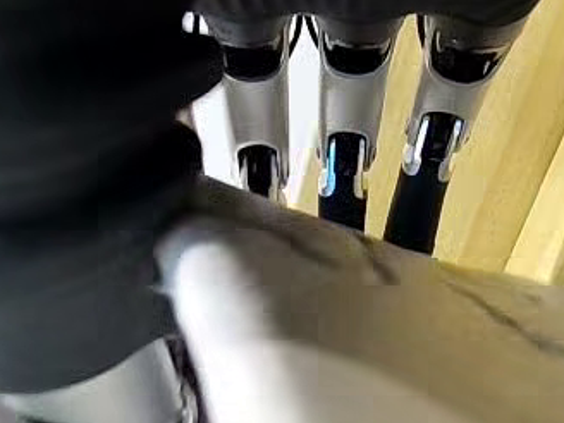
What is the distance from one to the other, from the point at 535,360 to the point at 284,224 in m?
0.05

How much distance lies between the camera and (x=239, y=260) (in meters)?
0.08

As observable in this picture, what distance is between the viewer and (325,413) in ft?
0.20

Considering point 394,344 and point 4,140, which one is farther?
point 394,344

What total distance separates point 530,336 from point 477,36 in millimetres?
57

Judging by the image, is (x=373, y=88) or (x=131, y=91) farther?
(x=373, y=88)

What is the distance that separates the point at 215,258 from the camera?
7.4 cm

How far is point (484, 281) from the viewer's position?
0.368ft

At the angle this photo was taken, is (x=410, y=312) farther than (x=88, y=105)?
Yes

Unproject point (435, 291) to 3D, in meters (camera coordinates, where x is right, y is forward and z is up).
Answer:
(0.029, 0.095, -0.015)

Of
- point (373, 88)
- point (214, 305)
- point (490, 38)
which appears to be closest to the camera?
point (214, 305)

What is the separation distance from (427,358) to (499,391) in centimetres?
1.2

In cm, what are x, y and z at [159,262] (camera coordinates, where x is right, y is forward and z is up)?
(-1.7, 7.3, -0.7)

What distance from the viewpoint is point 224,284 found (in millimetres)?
71

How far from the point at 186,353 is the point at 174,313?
0.043 feet

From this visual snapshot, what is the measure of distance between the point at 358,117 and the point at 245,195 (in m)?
0.05

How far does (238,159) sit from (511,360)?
0.265ft

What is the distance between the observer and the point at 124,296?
0.07m

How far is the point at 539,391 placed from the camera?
3.17 inches

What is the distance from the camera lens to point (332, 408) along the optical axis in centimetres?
6.1

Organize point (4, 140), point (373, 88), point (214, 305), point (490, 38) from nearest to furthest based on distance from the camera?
point (4, 140) < point (214, 305) < point (490, 38) < point (373, 88)

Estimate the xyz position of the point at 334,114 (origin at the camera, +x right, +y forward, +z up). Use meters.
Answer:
(0.013, 0.133, 0.025)

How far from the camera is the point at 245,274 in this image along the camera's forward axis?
7.4 centimetres
